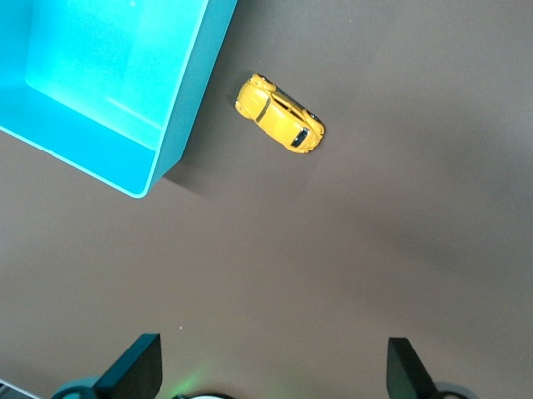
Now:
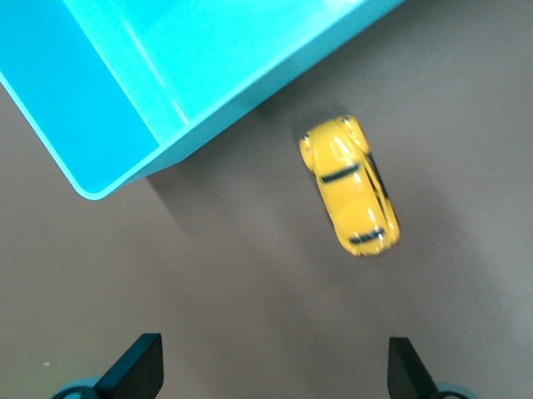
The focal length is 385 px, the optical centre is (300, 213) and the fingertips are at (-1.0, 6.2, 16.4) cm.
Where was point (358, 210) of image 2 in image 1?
[284, 125]
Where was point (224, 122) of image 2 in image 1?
[185, 119]
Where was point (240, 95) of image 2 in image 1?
[180, 94]
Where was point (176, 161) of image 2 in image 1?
[178, 159]
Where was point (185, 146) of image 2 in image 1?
[172, 145]
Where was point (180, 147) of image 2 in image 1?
[169, 147]
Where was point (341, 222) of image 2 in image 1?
[280, 137]
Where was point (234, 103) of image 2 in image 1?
[181, 102]
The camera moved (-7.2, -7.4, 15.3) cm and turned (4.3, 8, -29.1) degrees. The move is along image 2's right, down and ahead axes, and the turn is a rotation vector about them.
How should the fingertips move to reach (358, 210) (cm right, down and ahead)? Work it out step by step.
Same point in image 1: (284, 125)
Lens distortion: small
Corrected for the turn = (284, 125) rotated by (-4.3, -8, 29.1) degrees = (270, 143)
Disparity in x = 270 − 358 = -88 px
Pixels from centre = 270 − 300 = -30 px
Depth = (focal length × move right − pixels from centre × move ahead) ÷ disparity = (385 × (-7.2) − (-30) × 15.3) ÷ (-88) = (-2772 − (-459)) ÷ (-88) = -2313 ÷ (-88) = 26.3 cm
Right of the camera = (x − centre x) × depth ÷ focal length = (358 − 300) × 26.3 ÷ 385 = 4.0 cm
Down from the camera = (y − centre y) × depth ÷ focal length = (210 − 213) × 26.3 ÷ 385 = -0.2 cm
Offset = (right, down, depth) − fingertips = (4.0, -0.2, 26.3) − (-1.0, 6.2, 16.4) = (5.0, -6.4, 9.9) cm
Would the fingertips close on that exact spot? no
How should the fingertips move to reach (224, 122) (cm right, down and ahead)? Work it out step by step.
Same point in image 1: (185, 119)
Lens distortion: small
Corrected for the turn = (185, 119) rotated by (-4.3, -8, 29.1) degrees = (185, 86)
Disparity in x = 185 − 224 = -39 px
Pixels from centre = 185 − 300 = -115 px
Depth = (focal length × move right − pixels from centre × move ahead) ÷ disparity = (385 × (-7.2) − (-115) × 15.3) ÷ (-39) = (-2772 − (-1759.5)) ÷ (-39) = -1012.5 ÷ (-39) = 26.0 cm
Right of the camera = (x − centre x) × depth ÷ focal length = (224 − 300) × 26.0 ÷ 385 = -5.1 cm
Down from the camera = (y − centre y) × depth ÷ focal length = (122 − 213) × 26.0 ÷ 385 = -6.1 cm
Offset = (right, down, depth) − fingertips = (-5.1, -6.1, 26.0) − (-1.0, 6.2, 16.4) = (-4.1, -12.3, 9.6) cm
Would the fingertips close on that exact spot? no
